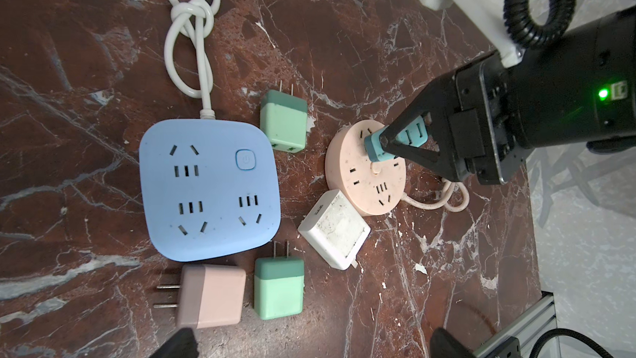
Nudging the blue power strip so it sits further from the image's vertical centre line means moving it which way, left or right?
[1] right
[2] left
=> [2]
A guess about which side of the blue power strip the white adapter at (334, 231) is on turned out correct. Which side was guessed, right or left?
[1] left
[2] right
=> [2]
